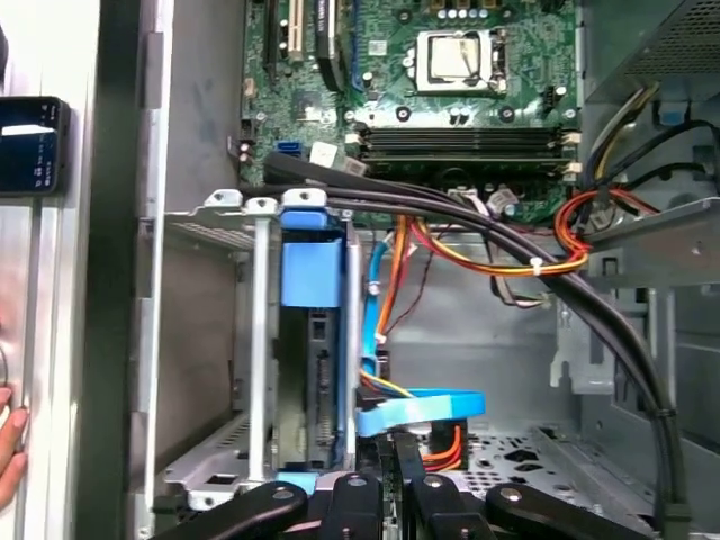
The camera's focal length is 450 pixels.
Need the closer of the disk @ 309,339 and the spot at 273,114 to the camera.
That would be the disk @ 309,339.
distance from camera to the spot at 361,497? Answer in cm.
Around 10.4 centimetres.
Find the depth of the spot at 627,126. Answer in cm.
Depth: 30.5 centimetres.
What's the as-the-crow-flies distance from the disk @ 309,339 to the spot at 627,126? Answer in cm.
It's about 27.2 centimetres.
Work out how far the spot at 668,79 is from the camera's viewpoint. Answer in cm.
The camera is 29.0 centimetres from the spot at 668,79.
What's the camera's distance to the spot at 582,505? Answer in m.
Estimated at 0.207 metres.
